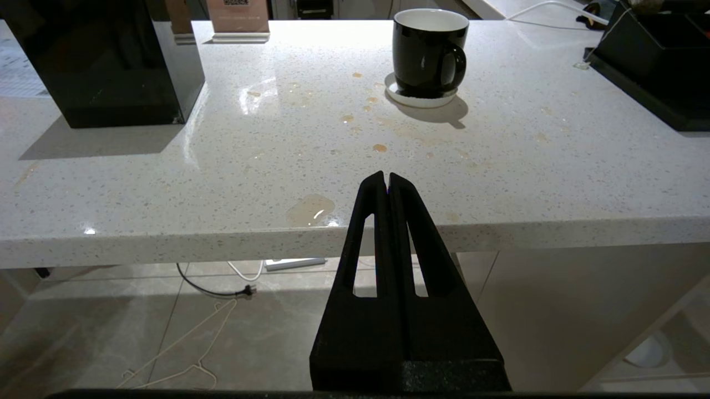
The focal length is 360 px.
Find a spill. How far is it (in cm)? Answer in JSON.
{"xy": [310, 209], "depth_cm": 33.4}
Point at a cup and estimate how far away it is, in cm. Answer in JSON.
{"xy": [427, 53], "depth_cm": 43.5}
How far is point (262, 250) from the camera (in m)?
0.32
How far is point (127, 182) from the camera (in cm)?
35.7
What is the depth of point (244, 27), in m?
0.66
